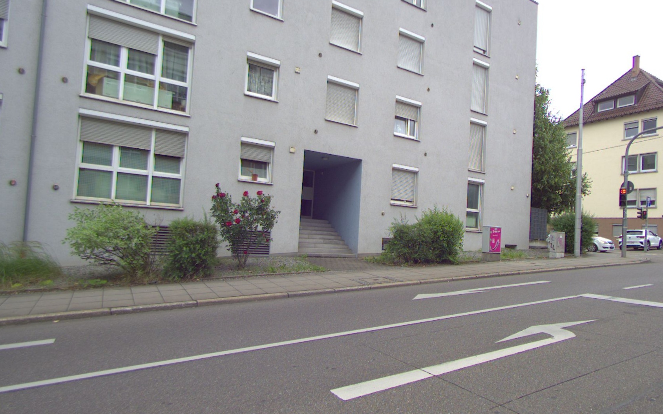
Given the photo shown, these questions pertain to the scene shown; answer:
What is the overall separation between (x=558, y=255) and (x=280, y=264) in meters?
12.1

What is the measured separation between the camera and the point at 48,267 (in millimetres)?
8947

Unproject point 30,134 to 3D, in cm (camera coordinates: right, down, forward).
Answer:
(-756, -175, 988)

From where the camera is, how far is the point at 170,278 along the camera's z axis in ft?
29.9

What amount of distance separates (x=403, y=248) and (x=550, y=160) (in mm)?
13085

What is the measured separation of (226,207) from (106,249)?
3688 mm

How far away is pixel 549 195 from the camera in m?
21.4

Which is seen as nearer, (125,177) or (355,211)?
(125,177)

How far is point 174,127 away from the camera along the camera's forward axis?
11.7 metres

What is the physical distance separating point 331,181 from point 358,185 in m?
2.12

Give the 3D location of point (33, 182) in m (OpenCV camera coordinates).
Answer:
(-7.60, -0.59, 10.01)

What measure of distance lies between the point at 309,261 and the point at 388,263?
8.69 ft

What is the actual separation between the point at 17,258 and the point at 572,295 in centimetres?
1187

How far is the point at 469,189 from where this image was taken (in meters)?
18.5

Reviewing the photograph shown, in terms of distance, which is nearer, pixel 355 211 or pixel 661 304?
pixel 661 304

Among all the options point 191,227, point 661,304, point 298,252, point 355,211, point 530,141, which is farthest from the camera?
point 530,141

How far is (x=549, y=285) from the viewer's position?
9.17 metres

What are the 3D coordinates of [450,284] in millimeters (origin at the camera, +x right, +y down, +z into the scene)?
(2952, 1840, 9468)

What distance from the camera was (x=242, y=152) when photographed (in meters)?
12.9

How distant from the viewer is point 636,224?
32373mm

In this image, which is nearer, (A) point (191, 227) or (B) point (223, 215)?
(A) point (191, 227)

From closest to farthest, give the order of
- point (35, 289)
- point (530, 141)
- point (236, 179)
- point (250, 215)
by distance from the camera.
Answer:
point (35, 289), point (250, 215), point (236, 179), point (530, 141)

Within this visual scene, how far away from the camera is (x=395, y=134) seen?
15.9 m
